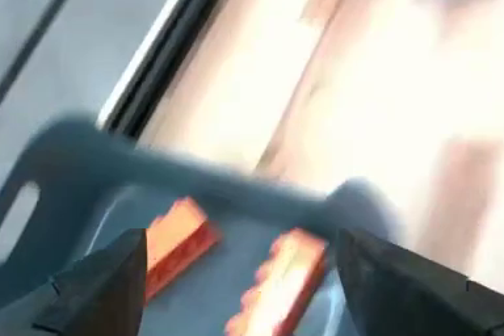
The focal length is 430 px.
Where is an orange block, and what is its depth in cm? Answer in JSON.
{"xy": [290, 274], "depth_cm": 21.4}
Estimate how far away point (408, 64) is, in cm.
27.7
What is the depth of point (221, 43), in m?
0.335
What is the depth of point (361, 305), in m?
0.093
